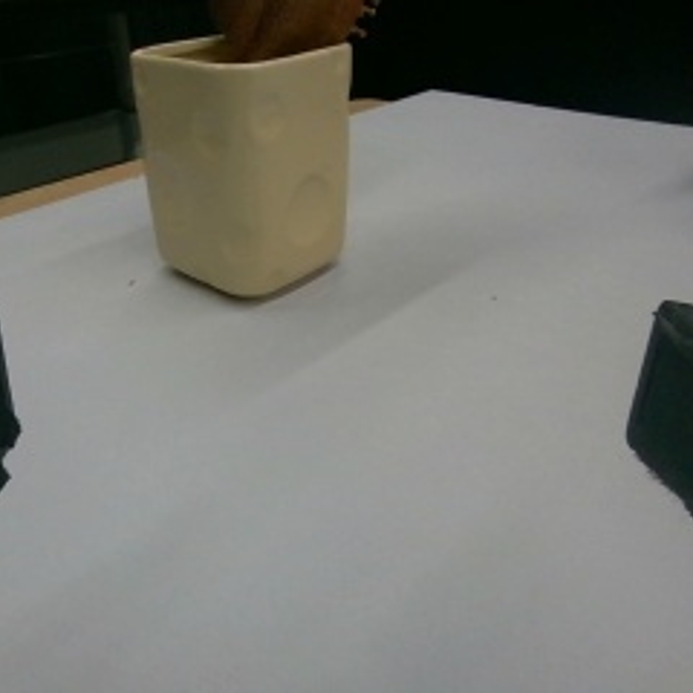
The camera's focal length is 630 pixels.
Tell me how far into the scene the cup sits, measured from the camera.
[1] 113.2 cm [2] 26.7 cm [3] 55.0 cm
[2]
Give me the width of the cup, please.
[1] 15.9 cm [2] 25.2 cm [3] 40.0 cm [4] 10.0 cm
[4]
